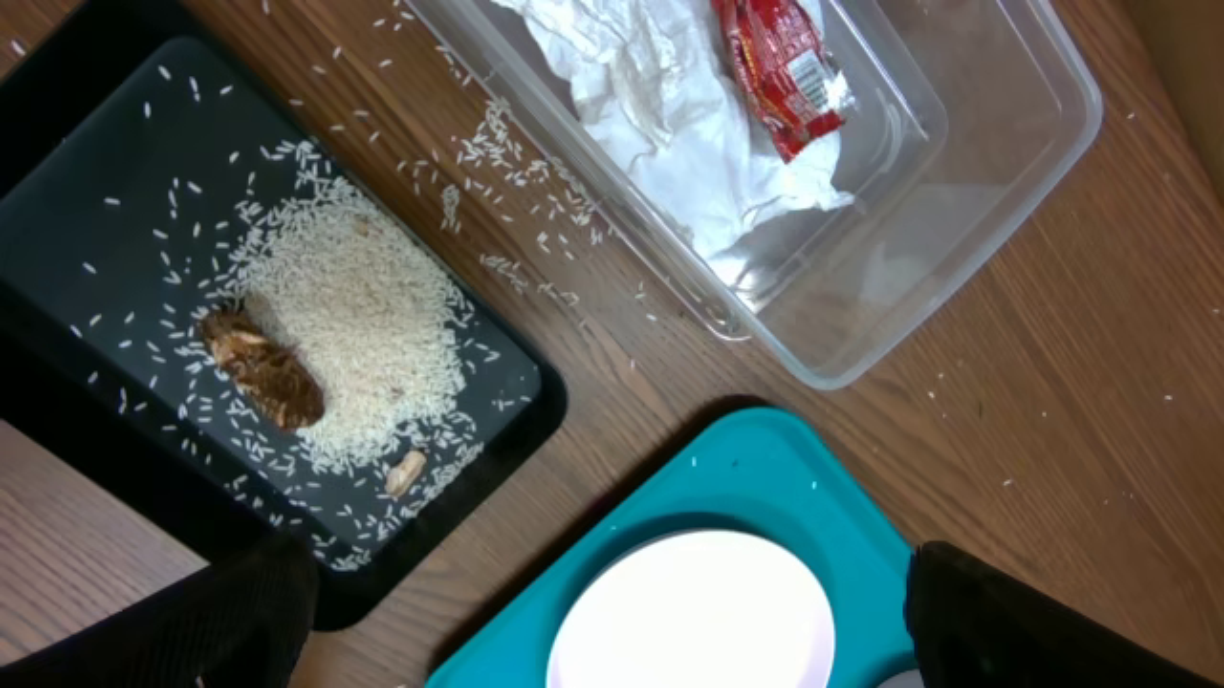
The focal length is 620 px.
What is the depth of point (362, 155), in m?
0.310
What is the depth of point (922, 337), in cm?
39.8
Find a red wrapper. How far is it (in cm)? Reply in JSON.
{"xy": [788, 73], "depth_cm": 32.2}
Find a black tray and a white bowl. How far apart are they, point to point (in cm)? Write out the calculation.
Black tray: at (96, 151), depth ≈ 28.6 cm
White bowl: at (702, 614), depth ≈ 39.6 cm
Offset in the image plane ≈ 39.6 cm
Depth offset = 39.6 - 28.6 = 11.0 cm
Total distance = √(offset in the image plane² + depth offset²) = √(39.6² + 11.0²) = 41.1 cm
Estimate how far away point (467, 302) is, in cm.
33.1
